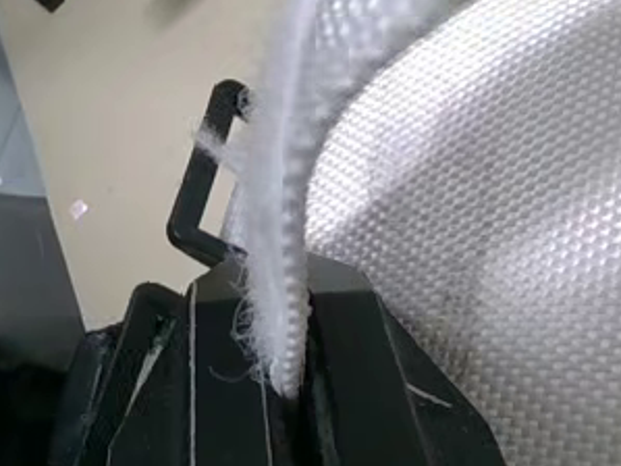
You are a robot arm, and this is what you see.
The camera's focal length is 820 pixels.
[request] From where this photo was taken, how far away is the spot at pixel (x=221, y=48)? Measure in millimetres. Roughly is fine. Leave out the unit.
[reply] 215
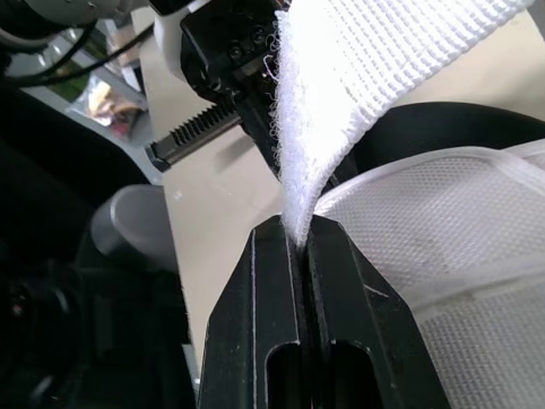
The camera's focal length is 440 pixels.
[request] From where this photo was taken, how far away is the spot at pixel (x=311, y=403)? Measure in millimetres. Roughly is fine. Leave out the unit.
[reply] 61
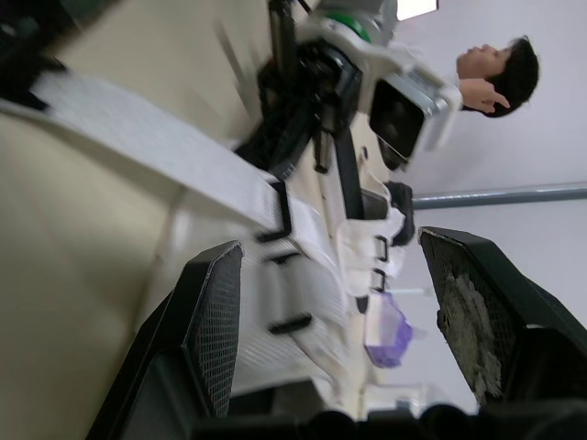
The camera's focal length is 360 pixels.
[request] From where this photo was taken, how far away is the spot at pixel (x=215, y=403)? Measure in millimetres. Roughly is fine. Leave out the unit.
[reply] 73
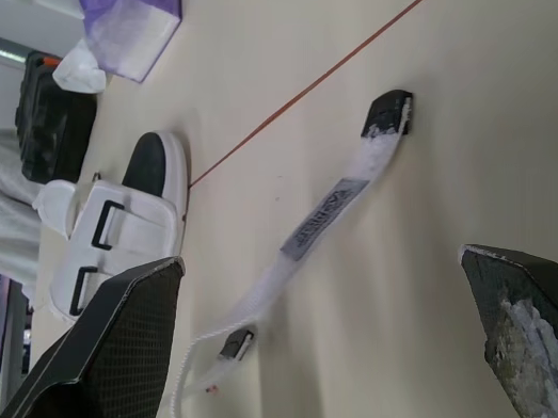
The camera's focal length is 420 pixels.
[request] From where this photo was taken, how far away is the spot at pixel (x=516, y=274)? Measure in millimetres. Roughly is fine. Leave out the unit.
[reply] 74
